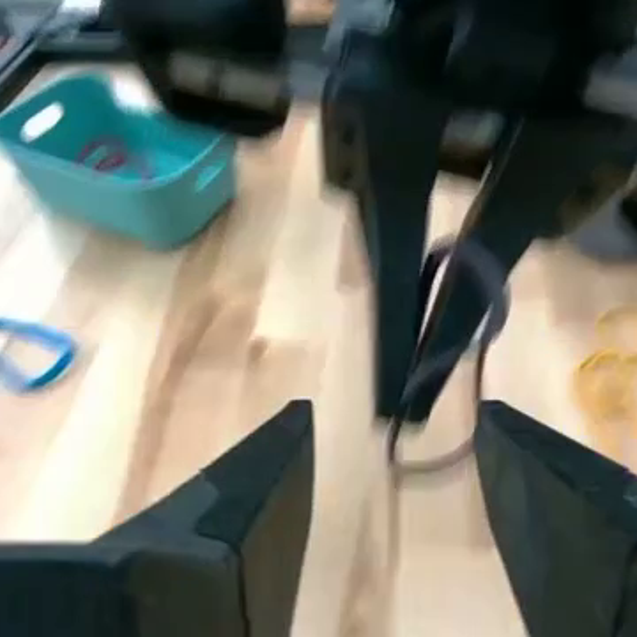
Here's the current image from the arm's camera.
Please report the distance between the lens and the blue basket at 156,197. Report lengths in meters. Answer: 0.341 meters.
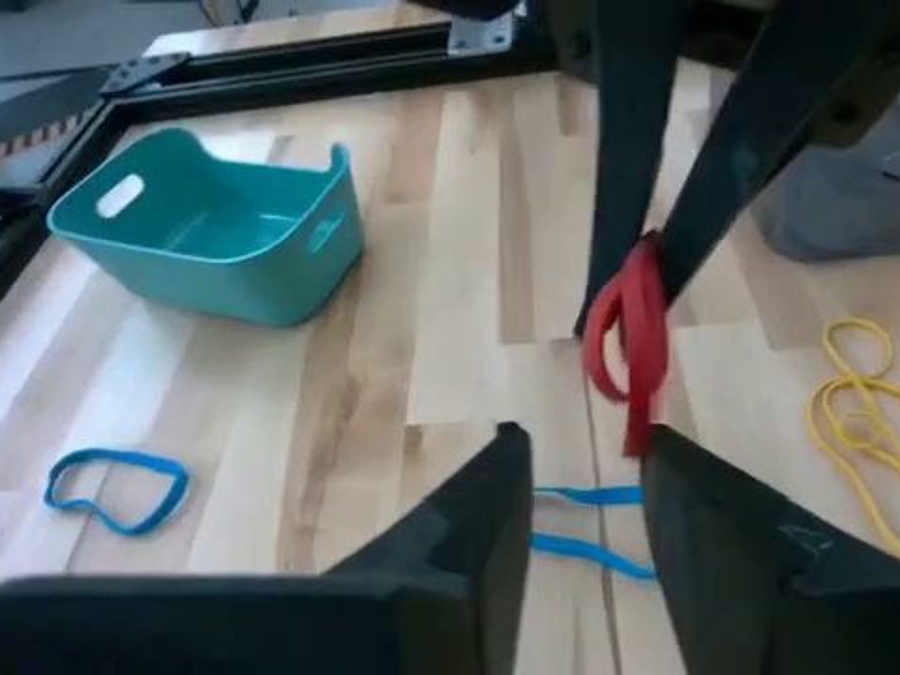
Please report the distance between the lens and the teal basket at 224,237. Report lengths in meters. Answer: 0.392 meters.
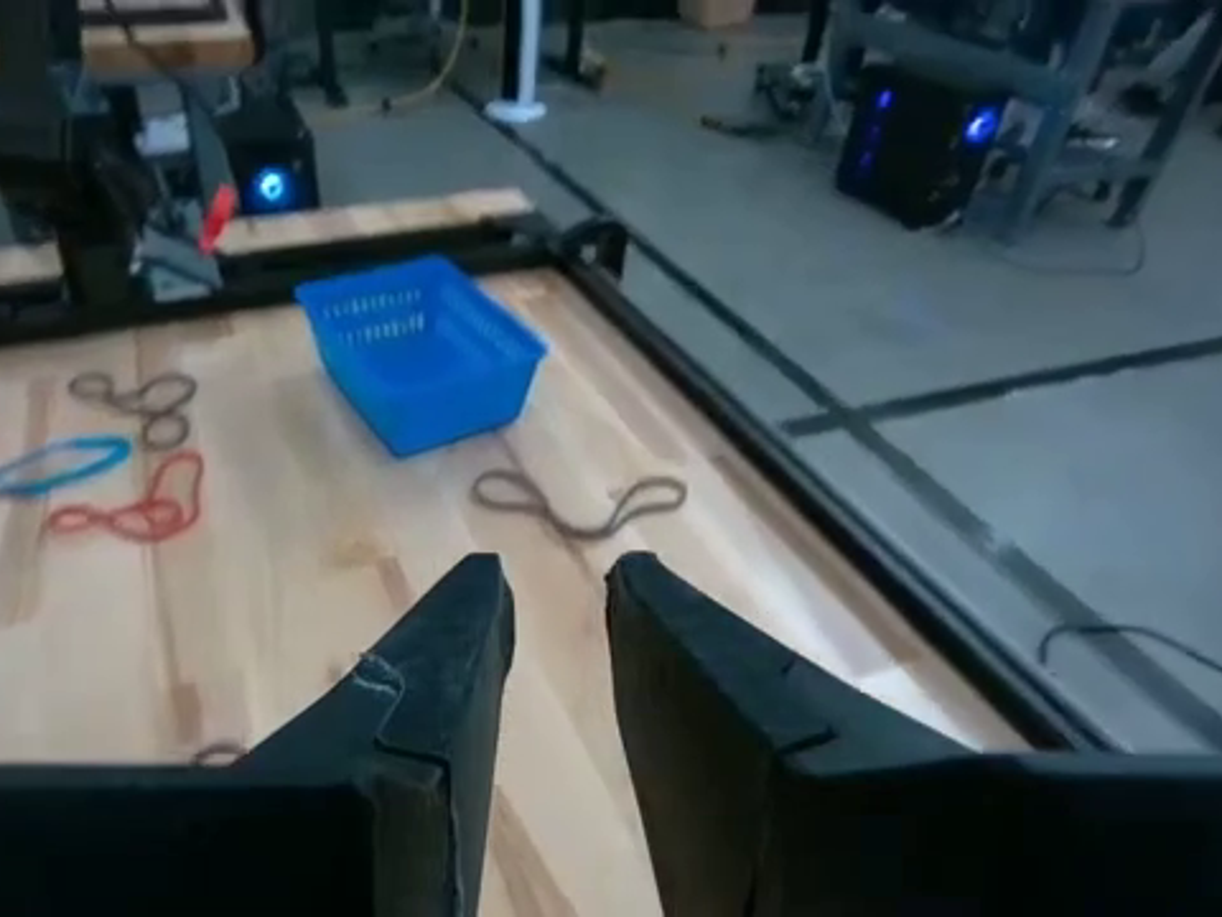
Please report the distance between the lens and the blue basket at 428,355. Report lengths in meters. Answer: 0.605 meters.
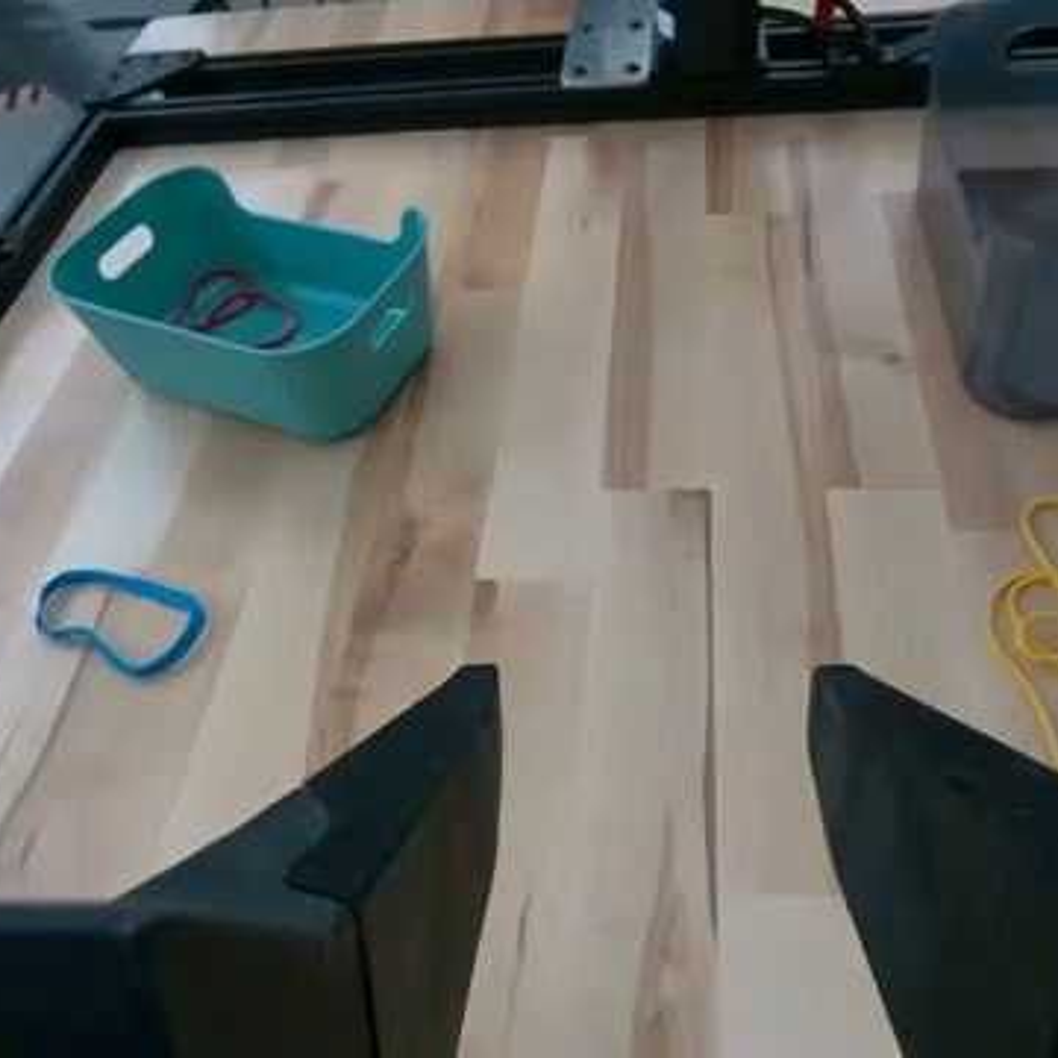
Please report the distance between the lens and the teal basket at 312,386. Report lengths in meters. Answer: 0.373 meters.
